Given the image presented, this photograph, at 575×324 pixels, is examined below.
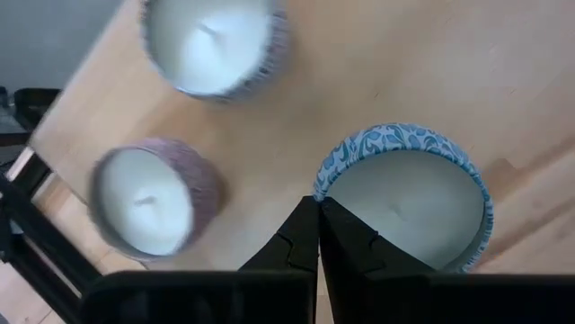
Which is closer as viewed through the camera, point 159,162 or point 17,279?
point 159,162

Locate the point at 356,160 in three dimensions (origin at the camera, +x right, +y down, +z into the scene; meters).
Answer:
(0.023, -0.001, 0.100)

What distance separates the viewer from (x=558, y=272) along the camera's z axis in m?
0.28

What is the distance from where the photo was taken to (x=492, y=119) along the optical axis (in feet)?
0.44

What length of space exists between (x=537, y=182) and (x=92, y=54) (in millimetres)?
366

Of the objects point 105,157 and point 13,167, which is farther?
point 13,167

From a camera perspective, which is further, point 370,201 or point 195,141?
point 195,141

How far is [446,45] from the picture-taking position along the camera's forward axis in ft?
0.43

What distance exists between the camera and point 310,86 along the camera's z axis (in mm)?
146

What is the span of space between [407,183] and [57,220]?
44.8 centimetres

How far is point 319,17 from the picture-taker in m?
0.14

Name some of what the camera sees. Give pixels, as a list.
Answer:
- blue patterned candle (408, 209)

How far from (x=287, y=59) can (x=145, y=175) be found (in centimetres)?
9.1

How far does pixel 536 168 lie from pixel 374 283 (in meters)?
0.30

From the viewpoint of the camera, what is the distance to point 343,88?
0.14 metres

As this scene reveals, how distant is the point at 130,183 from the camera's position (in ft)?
0.48

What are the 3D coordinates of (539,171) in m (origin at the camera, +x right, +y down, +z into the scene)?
(0.230, 0.006, 0.264)

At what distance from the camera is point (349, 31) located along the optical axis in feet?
0.45
